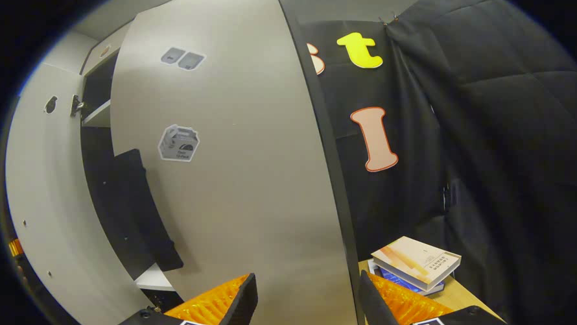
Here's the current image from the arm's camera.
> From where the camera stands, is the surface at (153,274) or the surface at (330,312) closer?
That would be the surface at (330,312).
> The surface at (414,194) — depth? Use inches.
The camera is 31.9 inches from the surface at (414,194).
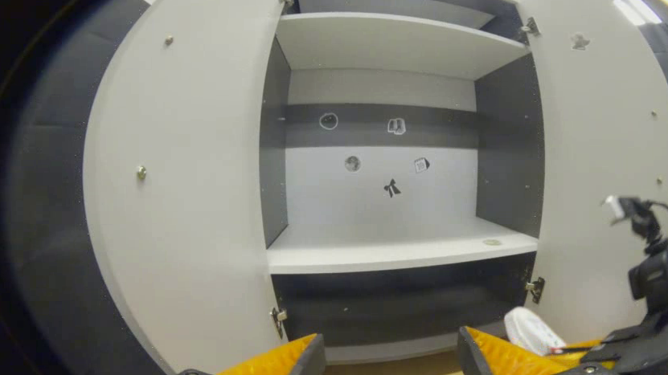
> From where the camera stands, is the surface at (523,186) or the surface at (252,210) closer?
That would be the surface at (252,210).
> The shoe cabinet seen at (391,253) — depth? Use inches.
The camera is 14.8 inches from the shoe cabinet seen at (391,253).
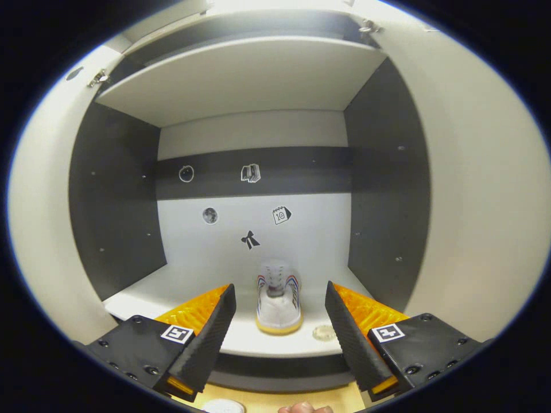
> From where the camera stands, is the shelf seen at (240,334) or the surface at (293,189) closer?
That would be the shelf seen at (240,334).
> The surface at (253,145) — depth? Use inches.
The camera is 15.6 inches from the surface at (253,145).
